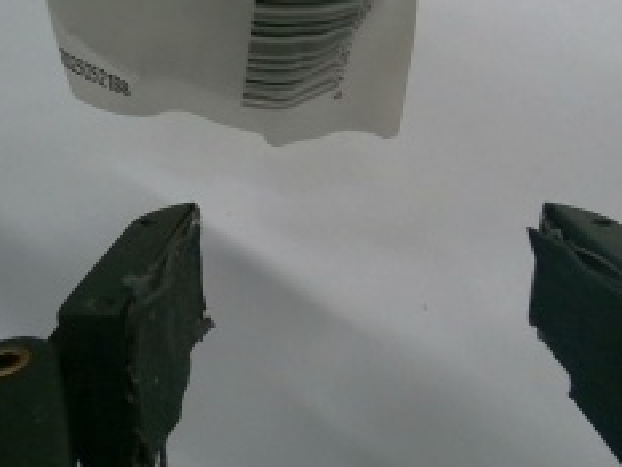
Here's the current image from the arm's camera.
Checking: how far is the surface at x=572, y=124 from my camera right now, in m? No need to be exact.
0.24m
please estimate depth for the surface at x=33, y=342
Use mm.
69mm
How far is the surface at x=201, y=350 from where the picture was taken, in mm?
173mm
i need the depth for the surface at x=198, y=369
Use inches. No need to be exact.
7in
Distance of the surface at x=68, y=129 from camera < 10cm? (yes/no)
no
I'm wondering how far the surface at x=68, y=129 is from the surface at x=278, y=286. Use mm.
124mm
